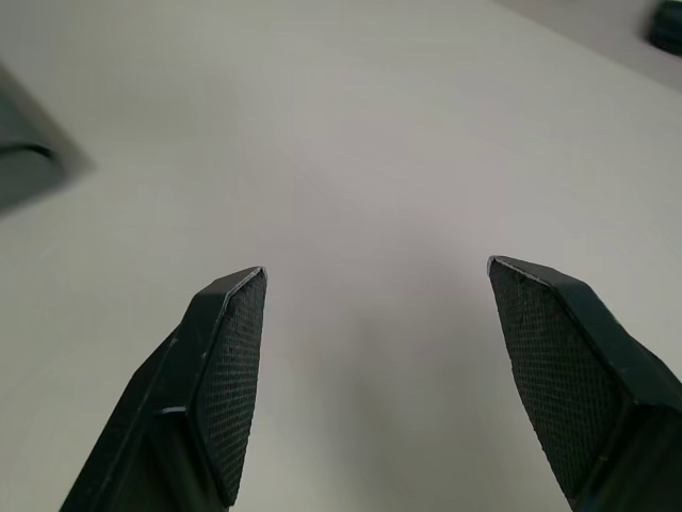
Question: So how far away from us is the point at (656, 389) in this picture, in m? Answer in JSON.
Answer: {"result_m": 0.056}

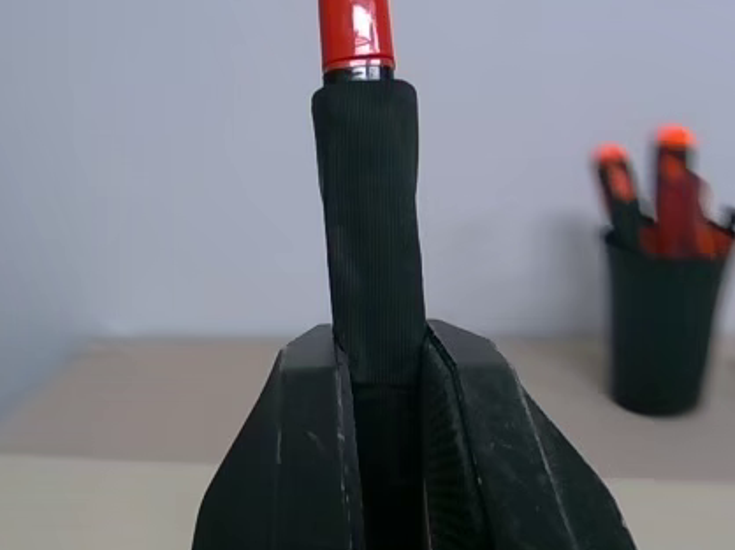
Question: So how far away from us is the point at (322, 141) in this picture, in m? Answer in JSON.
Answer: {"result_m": 0.099}

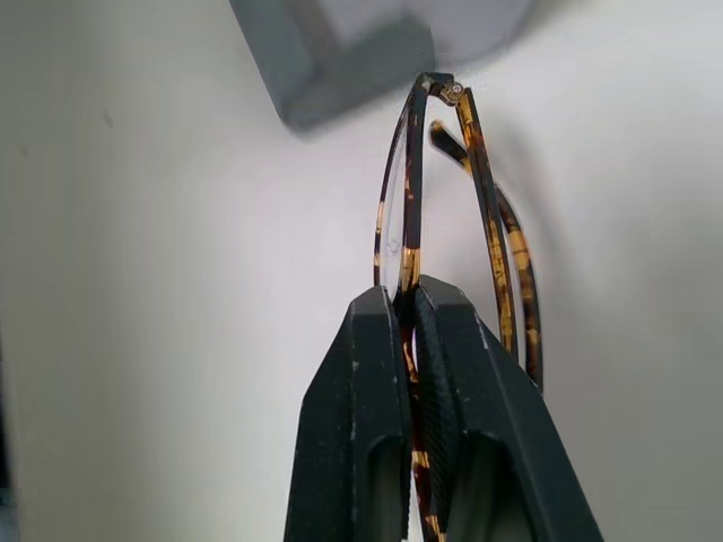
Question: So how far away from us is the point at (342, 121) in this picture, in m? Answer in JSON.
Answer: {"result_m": 0.165}

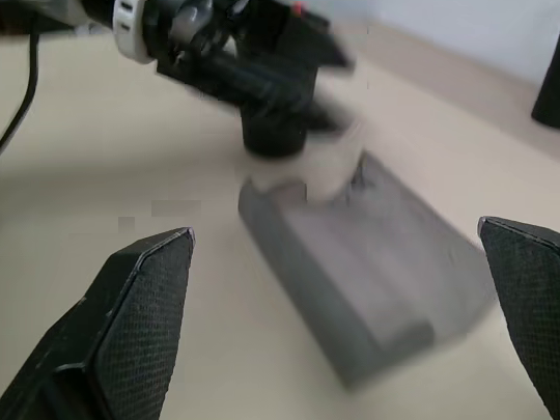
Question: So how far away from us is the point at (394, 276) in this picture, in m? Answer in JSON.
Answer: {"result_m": 0.265}

